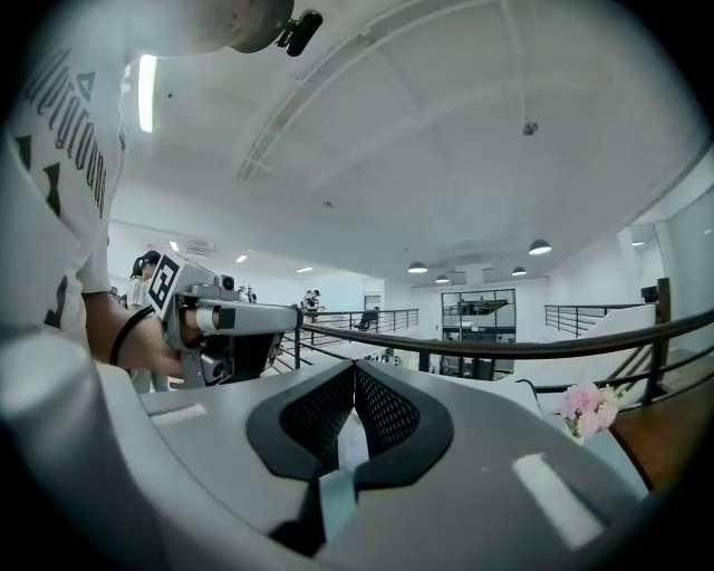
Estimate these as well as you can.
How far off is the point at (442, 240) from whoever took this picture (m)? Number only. 5.209
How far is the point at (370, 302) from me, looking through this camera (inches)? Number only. 243.6
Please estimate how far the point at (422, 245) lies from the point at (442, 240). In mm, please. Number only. 716
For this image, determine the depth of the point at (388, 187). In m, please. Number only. 3.206
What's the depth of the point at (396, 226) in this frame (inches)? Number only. 180.7
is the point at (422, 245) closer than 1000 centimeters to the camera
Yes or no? Yes.
